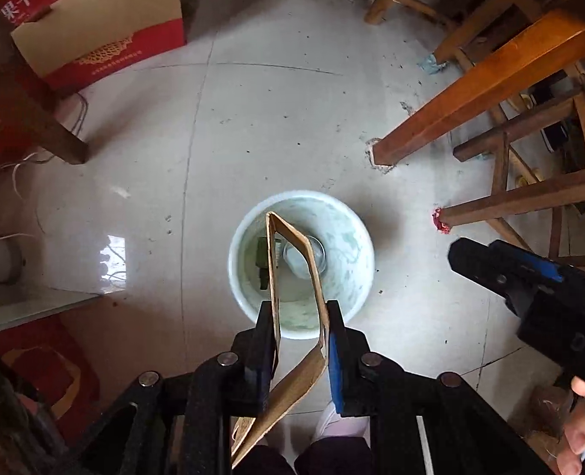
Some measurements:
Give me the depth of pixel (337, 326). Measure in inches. 3.9 in.
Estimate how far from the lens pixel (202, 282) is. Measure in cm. 43.0 cm.
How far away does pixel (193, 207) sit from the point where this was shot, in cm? 43.7 cm.
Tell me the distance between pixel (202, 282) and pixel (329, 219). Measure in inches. 9.5 in.
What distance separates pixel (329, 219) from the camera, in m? 0.354 m.
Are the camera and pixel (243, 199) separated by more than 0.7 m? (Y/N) N.
